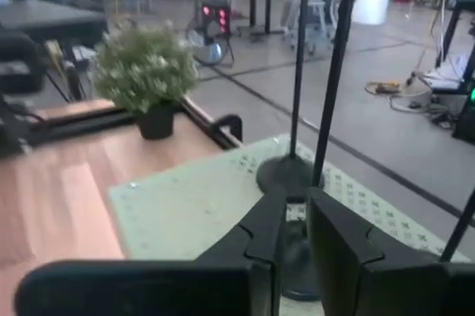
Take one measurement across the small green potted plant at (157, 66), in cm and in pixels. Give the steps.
Real size: about 15.3 cm
Opposite edges: (119, 106), (180, 42)
Size in pixels = sqrt((180 - 119)^2 + (106 - 42)^2) = 88 px
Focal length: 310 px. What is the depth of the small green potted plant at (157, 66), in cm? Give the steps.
Depth = focal length * real size / size in pixels = 310 * 15.3 / 88 = 53.9 cm
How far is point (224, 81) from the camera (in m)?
3.127
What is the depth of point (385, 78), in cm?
328.4
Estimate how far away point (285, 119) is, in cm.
245.6
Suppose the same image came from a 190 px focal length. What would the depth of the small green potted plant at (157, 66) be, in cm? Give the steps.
Depth = focal length * real size / size in pixels = 190 * 15.3 / 88 = 33.0 cm
